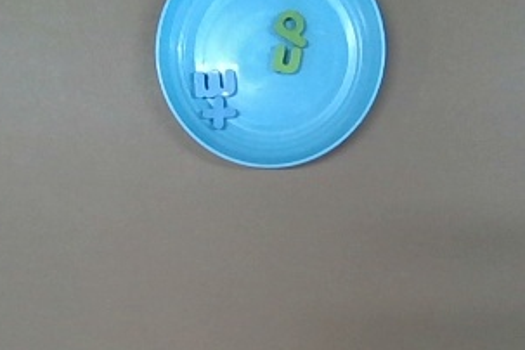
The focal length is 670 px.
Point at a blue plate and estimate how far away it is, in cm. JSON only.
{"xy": [272, 35], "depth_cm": 60.0}
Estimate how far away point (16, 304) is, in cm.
65.5
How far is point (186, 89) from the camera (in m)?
0.602
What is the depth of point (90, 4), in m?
0.606
